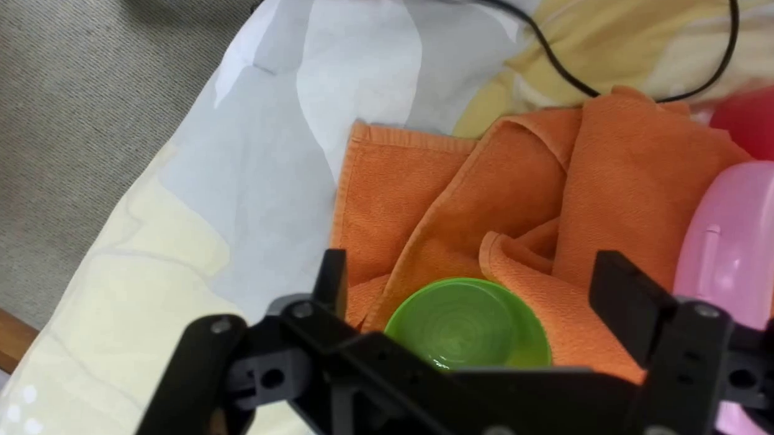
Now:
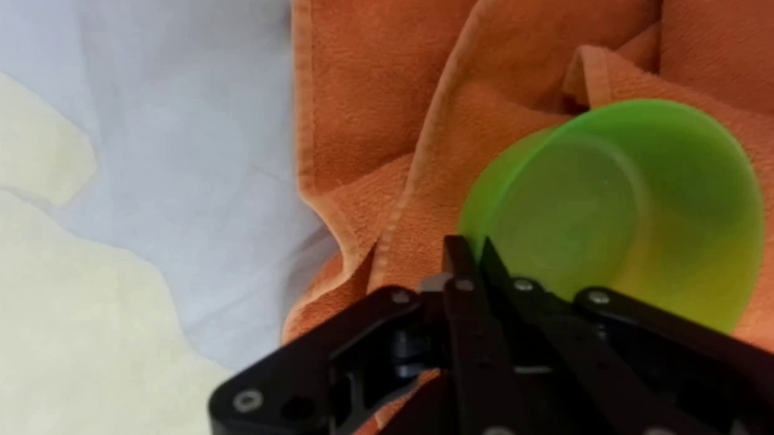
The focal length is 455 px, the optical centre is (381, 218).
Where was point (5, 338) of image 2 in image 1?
[170, 338]
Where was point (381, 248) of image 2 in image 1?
[365, 324]
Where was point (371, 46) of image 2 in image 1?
[375, 216]
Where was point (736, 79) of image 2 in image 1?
[587, 261]
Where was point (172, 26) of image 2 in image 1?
[276, 199]
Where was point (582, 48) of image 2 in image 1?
[486, 234]
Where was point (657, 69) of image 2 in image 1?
[557, 243]
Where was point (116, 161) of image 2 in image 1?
[239, 259]
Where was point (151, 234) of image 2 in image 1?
[247, 297]
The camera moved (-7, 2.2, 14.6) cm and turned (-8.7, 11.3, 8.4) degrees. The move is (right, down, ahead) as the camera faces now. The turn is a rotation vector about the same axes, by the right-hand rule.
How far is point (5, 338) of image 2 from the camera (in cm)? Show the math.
Same point in image 1: (170, 338)
Lens distortion: small
Corrected for the turn = (170, 338) rotated by (8.7, -11.3, -8.4) degrees = (76, 314)
Shift in x = 76 - 5 = 71 px
Pixels from centre = 76 - 381 = -305 px
Depth = (focal length * move right - pixels from centre * move ahead) / shift = (455 * (-7) - (-305) * 14.6) / 71 = (-3185 - (-4453)) / 71 = 1268 / 71 = 17.9 cm
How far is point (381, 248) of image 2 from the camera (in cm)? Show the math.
Same point in image 1: (365, 324)
Lens distortion: small
Corrected for the turn = (365, 324) rotated by (8.7, -11.3, -8.4) degrees = (286, 263)
Shift in x = 286 - 381 = -95 px
Pixels from centre = 286 - 381 = -95 px
Depth = (focal length * move right - pixels from centre * move ahead) / shift = (455 * (-7) - (-95) * 14.6) / (-95) = (-3185 - (-1387)) / (-95) = -1798 / (-95) = 18.9 cm
